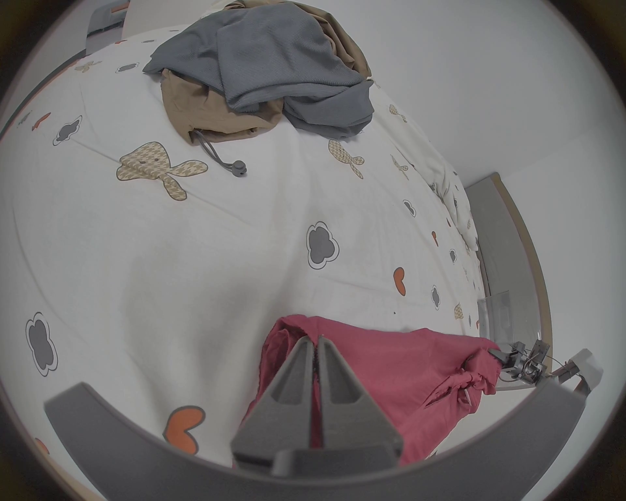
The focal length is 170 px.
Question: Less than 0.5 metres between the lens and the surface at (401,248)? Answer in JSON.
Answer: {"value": true}

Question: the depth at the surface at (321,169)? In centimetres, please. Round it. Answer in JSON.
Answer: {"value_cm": 21}

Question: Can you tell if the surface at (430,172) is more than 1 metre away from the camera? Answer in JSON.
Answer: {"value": false}

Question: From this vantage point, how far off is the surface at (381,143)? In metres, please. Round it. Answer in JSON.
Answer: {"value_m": 0.40}

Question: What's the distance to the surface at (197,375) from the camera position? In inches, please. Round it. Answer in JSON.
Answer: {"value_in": 3}

